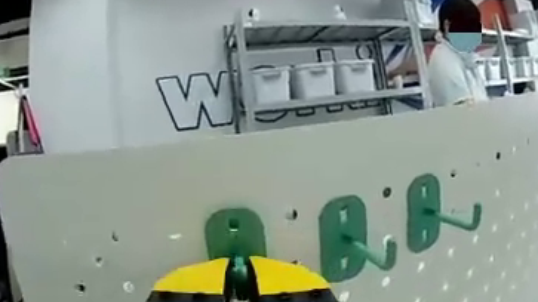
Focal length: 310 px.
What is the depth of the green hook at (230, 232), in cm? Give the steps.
Physical size ≈ 2.6 cm
Edges: (204, 234), (264, 230)
Apparent size = sqrt((264 - 204)^2 + (234 - 230)^2) = 60 px
Distance from the camera = focal length * physical size / apparent size = 310 * 2.6 / 60 = 13.4 cm
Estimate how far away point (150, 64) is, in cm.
254.7
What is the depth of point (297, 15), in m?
2.80
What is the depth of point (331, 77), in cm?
213.0
